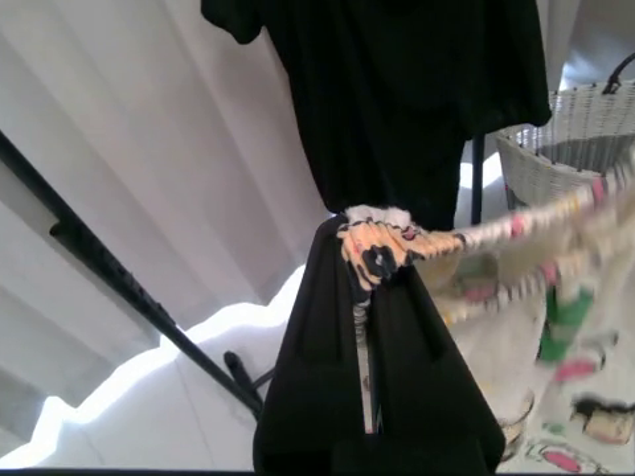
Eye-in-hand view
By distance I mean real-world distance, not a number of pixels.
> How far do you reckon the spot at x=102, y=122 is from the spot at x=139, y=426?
78.4 cm
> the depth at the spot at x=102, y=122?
84.0 cm
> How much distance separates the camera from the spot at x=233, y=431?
107.2 cm
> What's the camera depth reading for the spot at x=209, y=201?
106.7 cm
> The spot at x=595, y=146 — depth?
101.8 cm
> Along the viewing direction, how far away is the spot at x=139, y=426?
112.5 cm
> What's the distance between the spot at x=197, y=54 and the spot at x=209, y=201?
34.7 cm
